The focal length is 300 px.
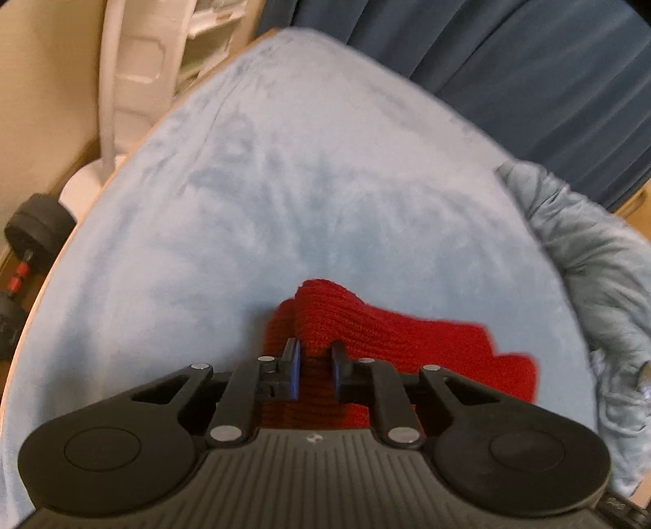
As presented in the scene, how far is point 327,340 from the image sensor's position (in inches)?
6.42

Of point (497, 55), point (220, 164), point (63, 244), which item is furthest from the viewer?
point (497, 55)

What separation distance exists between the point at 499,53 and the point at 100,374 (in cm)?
139.1

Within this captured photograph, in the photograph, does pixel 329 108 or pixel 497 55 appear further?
pixel 497 55

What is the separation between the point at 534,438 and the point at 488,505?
2.5 cm

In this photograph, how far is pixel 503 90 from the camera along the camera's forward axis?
2.963 ft

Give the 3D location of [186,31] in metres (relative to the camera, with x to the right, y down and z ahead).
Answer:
(-0.315, -0.579, 0.511)

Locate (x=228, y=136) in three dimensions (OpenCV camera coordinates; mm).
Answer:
(-116, -176, 358)

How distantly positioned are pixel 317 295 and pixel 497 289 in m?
0.422

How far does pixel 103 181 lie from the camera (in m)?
0.681

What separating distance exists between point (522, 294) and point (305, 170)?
473mm

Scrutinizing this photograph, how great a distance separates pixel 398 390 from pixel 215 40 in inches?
44.96

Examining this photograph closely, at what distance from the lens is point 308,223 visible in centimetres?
34.0

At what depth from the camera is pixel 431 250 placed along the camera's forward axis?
16.83 inches

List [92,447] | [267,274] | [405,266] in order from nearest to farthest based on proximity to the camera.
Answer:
[92,447], [267,274], [405,266]

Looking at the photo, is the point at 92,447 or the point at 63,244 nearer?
the point at 92,447

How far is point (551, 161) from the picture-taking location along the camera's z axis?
107.3 cm

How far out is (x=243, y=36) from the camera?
2.931 ft

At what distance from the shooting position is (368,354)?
7.04 inches

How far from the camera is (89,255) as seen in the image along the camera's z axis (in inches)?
8.28

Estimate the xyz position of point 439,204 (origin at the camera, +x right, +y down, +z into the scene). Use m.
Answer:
(0.223, -0.123, 0.520)

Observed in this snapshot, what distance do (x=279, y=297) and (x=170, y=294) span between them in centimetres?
9.7

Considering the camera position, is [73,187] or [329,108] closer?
[329,108]
